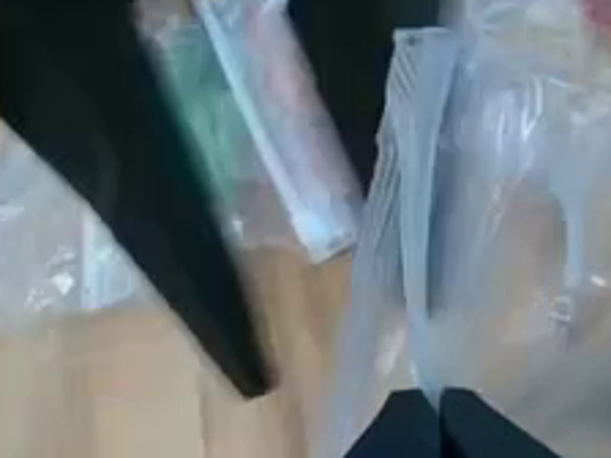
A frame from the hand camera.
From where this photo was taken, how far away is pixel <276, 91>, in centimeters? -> 39.1
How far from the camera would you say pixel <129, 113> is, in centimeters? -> 12.2
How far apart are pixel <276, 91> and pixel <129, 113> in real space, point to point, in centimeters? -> 27.3
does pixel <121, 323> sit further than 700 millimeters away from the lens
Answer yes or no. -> No
